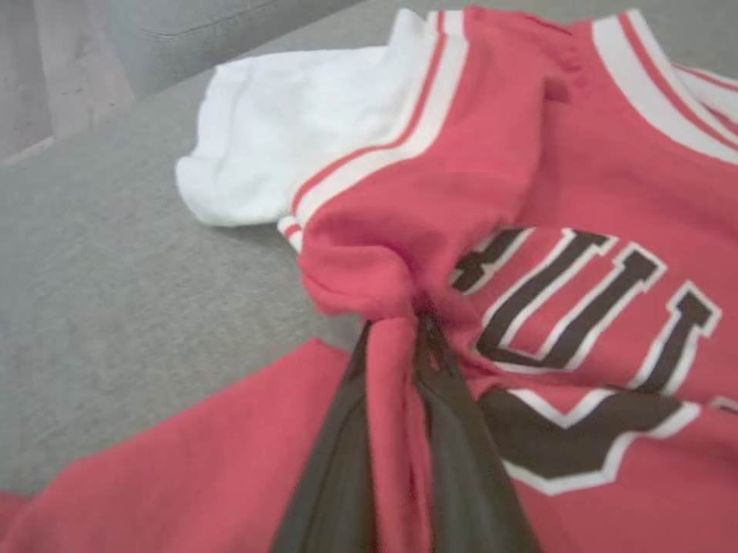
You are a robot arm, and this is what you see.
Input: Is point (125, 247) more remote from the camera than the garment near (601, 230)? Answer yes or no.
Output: yes
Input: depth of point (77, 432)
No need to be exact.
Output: 11 cm
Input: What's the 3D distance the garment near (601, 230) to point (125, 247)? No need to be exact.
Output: 16 cm
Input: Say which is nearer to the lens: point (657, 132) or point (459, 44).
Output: point (657, 132)
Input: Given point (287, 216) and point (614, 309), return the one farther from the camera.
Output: point (287, 216)
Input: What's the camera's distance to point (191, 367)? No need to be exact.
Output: 11 cm
